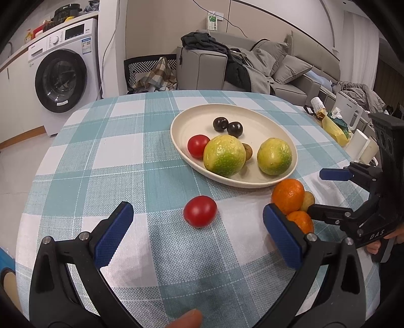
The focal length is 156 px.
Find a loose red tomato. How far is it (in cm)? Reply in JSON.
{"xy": [200, 210], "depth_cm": 12.8}
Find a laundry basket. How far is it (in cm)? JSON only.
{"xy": [151, 73], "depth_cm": 126.0}
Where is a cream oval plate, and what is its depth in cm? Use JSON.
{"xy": [182, 118], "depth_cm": 24.5}
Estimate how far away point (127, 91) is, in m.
1.332
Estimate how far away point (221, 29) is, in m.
1.176
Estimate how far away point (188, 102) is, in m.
0.346
